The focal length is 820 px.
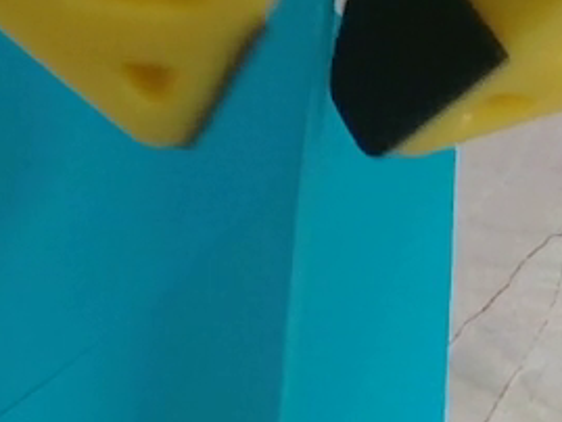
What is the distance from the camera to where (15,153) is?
129mm

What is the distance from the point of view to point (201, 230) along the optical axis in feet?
0.419

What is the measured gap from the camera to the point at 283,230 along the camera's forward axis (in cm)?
12.9

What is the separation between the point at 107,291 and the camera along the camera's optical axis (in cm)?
12.2

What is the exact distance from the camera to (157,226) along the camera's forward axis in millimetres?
127

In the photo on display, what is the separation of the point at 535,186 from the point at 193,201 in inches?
2.41

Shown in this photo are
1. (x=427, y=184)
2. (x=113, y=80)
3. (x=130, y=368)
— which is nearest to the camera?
(x=113, y=80)

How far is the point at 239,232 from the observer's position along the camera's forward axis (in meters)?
0.128

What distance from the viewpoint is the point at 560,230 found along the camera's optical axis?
5.66 inches

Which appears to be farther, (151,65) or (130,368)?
(130,368)

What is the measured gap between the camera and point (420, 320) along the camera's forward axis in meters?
0.132

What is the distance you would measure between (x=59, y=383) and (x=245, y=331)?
0.028 meters

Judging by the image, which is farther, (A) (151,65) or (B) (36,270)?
(B) (36,270)

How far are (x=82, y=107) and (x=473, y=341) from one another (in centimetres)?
7.3

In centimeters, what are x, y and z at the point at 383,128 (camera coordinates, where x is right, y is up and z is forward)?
(1.1, 0.8, 8.7)

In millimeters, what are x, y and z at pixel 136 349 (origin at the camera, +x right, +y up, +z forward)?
(-21, -21, 119)
